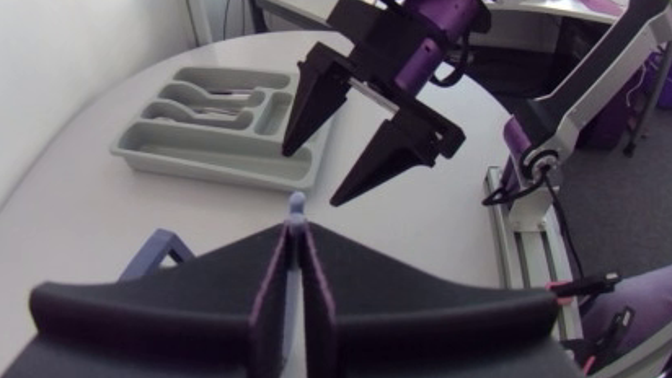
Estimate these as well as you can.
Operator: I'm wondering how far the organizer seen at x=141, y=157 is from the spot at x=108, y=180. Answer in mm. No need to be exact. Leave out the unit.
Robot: 111
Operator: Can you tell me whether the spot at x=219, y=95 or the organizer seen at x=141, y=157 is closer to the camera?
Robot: organizer seen at x=141, y=157
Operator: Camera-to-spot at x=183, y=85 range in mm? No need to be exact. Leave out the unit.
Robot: 680
